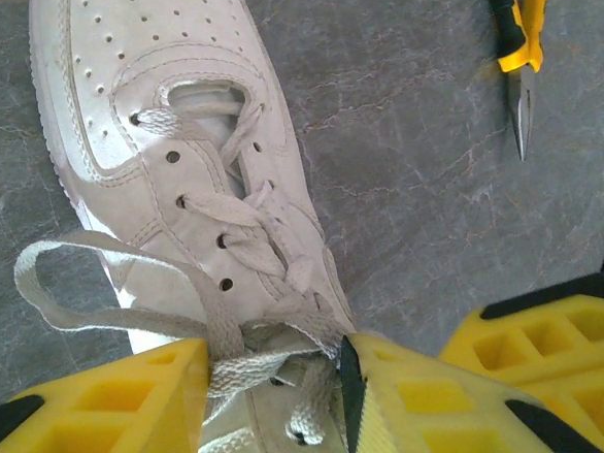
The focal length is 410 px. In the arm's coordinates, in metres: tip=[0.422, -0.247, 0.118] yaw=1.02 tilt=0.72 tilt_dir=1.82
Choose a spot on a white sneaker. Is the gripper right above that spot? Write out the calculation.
White sneaker: pixel (167, 125)
Going straight down, the gripper lands at: (269, 354)
Error right in the picture ≈ -0.016 m
Error up in the picture ≈ 0.059 m
Picture right, in the arm's axes = (cos(yaw), sin(yaw)) = (cos(1.02), sin(1.02)) = (0.523, 0.852)
Picture up, in the arm's axes = (-sin(yaw), cos(yaw)) = (-0.852, 0.523)
Move = error right · picture right + error up · picture up = -0.016 · (0.523, 0.852) + 0.059 · (-0.852, 0.523) = (-0.059, 0.017) m
Goal = tip + move = (0.422, -0.247) + (-0.059, 0.017) = (0.363, -0.230) m
Length of the move = √((-0.059)² + 0.017²) = 0.061 m
Lined up (within 0.02 m)? 0.061 ≥ 0.02, so no
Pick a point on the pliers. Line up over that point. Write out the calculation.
Pliers: pixel (519, 55)
Going straight down, the gripper lands at: (269, 354)
Error right in the picture ≈ 0.251 m
Error up in the picture ≈ 0.147 m
Picture right, in the arm's axes = (cos(yaw), sin(yaw)) = (cos(1.02), sin(1.02)) = (0.523, 0.852)
Picture up, in the arm's axes = (-sin(yaw), cos(yaw)) = (-0.852, 0.523)
Move = error right · picture right + error up · picture up = 0.251 · (0.523, 0.852) + 0.147 · (-0.852, 0.523) = (0.006, 0.291) m
Goal = tip + move = (0.422, -0.247) + (0.006, 0.291) = (0.428, 0.044) m
Length of the move = √(0.006² + 0.291²) = 0.291 m
Lined up to begin with (within 0.02 m)? 0.291 ≥ 0.02, so no
